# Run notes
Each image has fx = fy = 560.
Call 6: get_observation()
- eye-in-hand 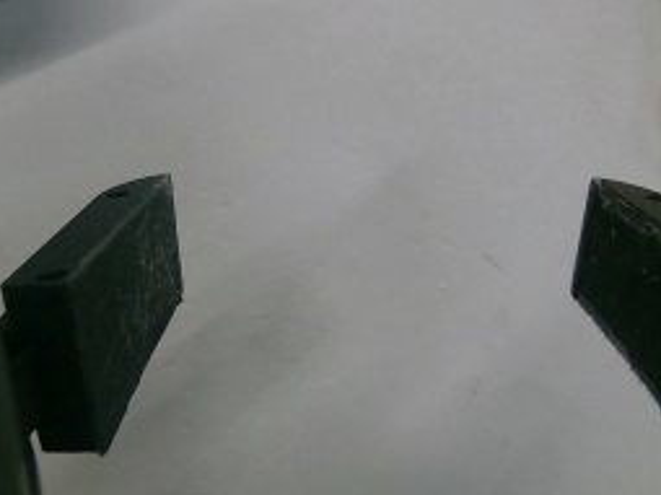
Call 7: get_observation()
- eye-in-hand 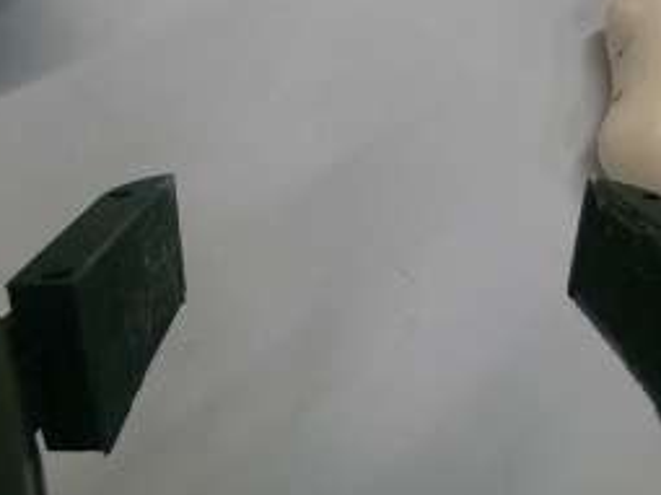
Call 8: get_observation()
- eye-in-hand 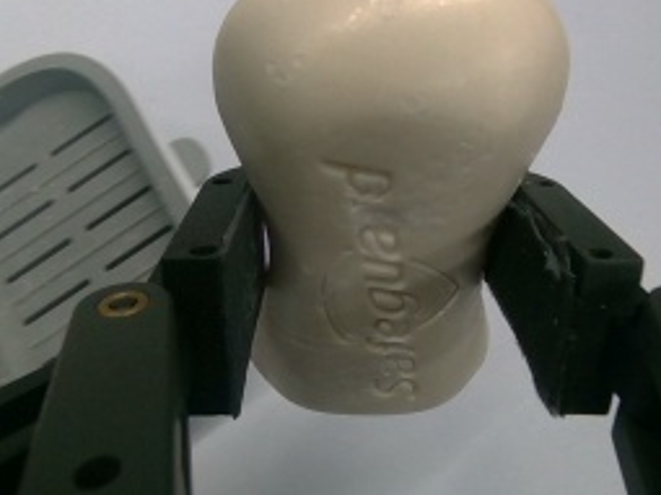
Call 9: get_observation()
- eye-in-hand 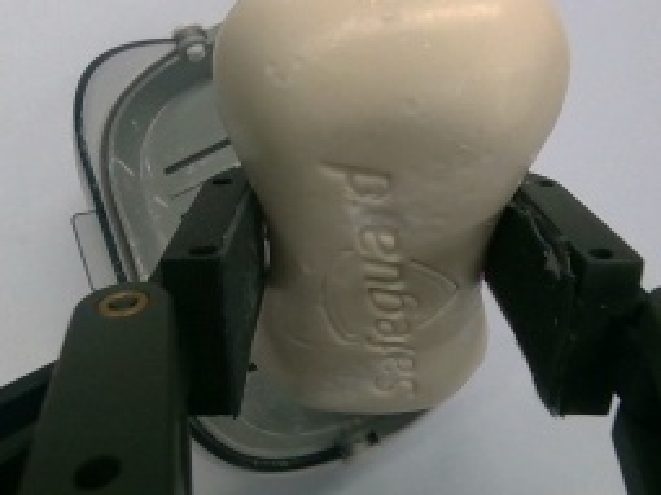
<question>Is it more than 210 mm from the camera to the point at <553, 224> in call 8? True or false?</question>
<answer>False</answer>
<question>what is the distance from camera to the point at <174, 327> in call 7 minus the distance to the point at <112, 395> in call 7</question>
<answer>Around 78 mm</answer>
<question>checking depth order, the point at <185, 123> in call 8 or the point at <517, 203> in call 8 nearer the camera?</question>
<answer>The point at <517, 203> in call 8</answer>
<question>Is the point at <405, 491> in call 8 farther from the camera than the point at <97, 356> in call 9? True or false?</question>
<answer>True</answer>
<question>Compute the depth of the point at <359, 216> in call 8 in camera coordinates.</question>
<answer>Around 87 mm</answer>
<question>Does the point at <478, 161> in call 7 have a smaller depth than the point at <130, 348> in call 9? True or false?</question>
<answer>False</answer>
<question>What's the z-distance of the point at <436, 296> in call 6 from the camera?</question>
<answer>Around 154 mm</answer>
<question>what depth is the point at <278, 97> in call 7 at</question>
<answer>Around 192 mm</answer>
